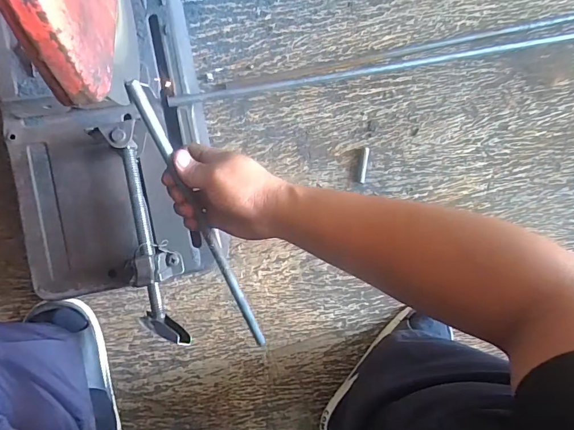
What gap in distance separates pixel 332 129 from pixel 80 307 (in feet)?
1.530

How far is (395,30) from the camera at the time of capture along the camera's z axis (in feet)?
2.133

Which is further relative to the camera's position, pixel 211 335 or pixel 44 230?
pixel 211 335

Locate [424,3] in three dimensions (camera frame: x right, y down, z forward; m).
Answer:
(0.226, -0.348, 0.656)

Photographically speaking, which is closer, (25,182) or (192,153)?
(192,153)

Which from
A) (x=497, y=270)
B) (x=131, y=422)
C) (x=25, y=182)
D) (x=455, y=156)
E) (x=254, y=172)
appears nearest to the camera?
(x=497, y=270)

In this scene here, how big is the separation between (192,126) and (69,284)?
0.268m

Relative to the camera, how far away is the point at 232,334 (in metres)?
0.615

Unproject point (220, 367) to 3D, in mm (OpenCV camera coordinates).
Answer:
(-103, 234, 613)

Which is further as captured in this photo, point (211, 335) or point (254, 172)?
point (211, 335)

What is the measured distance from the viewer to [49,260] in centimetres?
52.5

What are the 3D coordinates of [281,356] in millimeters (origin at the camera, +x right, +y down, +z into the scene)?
(-8, 223, 624)

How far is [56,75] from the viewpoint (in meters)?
0.196

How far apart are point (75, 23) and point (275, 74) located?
46.4cm

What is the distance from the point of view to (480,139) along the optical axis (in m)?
0.659

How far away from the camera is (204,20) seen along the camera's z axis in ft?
2.043

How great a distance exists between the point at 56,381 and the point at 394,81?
0.628 metres

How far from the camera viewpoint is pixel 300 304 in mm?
630

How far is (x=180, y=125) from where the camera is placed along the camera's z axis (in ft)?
1.804

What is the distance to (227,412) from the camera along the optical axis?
2.010 feet

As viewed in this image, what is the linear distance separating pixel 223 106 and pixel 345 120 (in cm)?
19.5

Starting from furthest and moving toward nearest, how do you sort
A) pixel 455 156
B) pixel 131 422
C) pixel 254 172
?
pixel 455 156 > pixel 131 422 > pixel 254 172

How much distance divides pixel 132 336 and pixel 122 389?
7.9cm
